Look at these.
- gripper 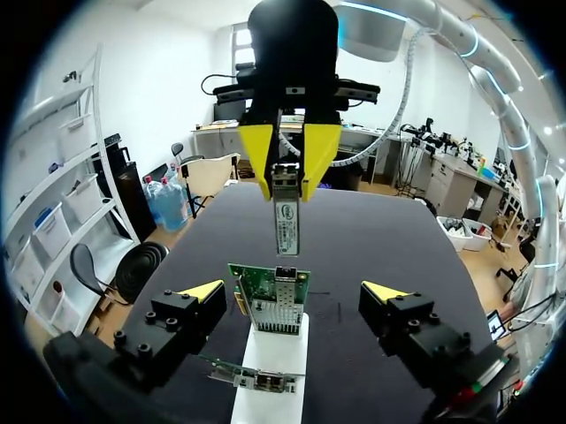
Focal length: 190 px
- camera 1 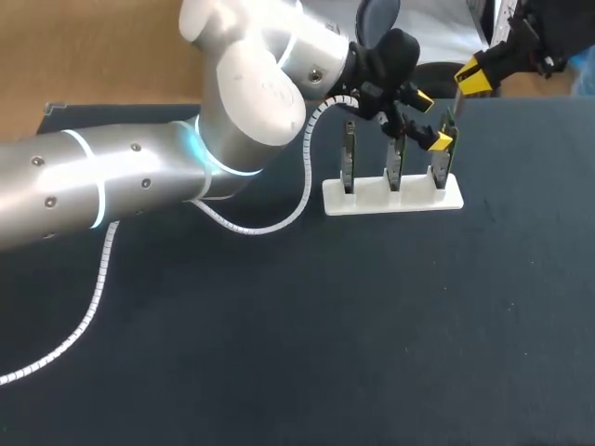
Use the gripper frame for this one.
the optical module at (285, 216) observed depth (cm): 13.5
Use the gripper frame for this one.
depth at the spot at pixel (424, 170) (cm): 176.1
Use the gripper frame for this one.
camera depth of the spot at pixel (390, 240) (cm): 38.3
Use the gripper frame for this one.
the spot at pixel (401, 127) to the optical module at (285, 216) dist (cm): 240.6
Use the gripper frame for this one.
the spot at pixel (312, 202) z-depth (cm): 51.0
